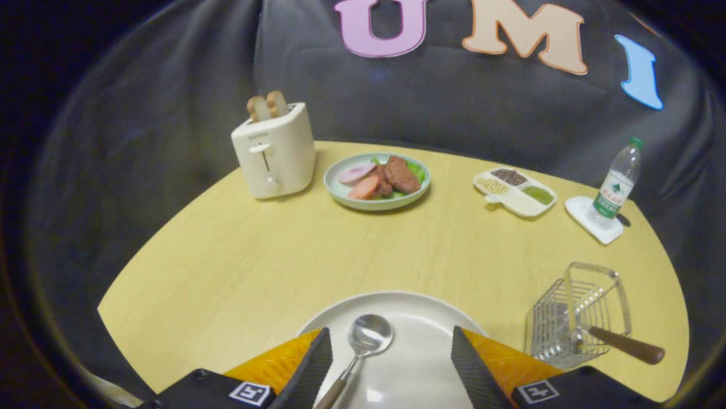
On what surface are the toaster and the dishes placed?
A light wooden table
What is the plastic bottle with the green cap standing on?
A small white coaster or tray
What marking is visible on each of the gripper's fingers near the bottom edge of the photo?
Each finger bears a square black-and-white marker.
Estimate the real-world distance between pixel [369, 167] and pixel [230, 156].
0.637 m
Looking at this photo, what's the depth of pixel [546, 309]?
0.185 m
